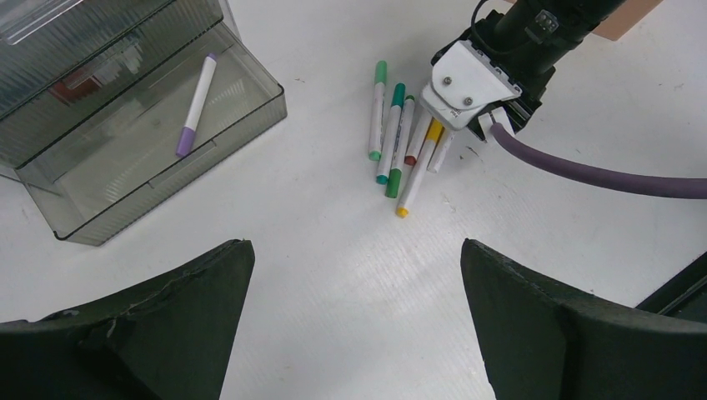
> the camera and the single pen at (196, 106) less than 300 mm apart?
No.
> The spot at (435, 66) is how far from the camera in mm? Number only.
296
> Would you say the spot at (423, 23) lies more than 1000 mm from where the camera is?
No.
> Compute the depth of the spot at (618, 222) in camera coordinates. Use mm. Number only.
403
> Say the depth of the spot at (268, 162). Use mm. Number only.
394
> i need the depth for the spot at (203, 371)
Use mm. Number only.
105
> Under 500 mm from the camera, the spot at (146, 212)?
Yes.
